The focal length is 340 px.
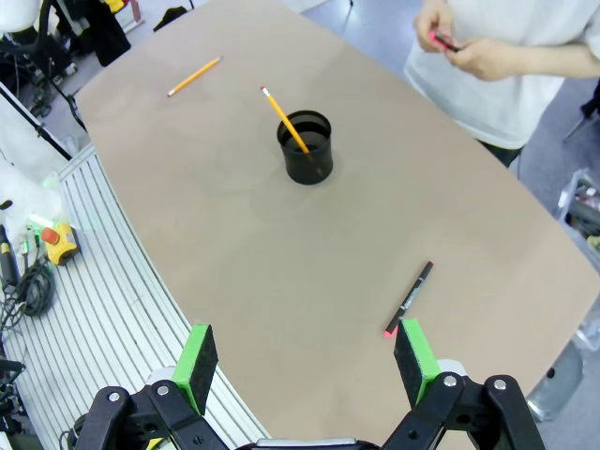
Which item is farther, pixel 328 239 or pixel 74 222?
pixel 74 222

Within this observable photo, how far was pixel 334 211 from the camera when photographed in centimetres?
55.3

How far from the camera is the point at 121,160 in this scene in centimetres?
64.5

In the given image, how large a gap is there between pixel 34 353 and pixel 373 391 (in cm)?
83.0

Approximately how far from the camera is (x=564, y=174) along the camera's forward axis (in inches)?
59.13

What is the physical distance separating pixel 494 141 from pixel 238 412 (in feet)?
2.618

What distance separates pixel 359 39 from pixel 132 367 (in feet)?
7.268

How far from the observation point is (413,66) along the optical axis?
71.7 centimetres

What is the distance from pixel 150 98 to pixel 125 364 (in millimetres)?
599

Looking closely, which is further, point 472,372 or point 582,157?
point 582,157

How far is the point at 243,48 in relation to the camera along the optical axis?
722mm

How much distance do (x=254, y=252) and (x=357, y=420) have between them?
1.002ft

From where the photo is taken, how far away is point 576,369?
0.770 metres

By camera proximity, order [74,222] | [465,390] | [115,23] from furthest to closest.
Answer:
[115,23], [74,222], [465,390]

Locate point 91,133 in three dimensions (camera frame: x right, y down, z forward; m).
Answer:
(-0.505, -0.241, 0.694)

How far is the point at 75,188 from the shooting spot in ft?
2.651

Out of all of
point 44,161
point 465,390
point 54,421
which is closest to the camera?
point 465,390

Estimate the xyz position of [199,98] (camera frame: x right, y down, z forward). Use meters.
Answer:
(-0.218, -0.290, 0.677)

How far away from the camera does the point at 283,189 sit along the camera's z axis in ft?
1.892

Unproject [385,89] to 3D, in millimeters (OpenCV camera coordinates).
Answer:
(172, -289, 631)

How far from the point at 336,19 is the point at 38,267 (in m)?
2.334

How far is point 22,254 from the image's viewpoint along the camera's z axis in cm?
68.7

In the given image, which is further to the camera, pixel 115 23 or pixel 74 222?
pixel 115 23
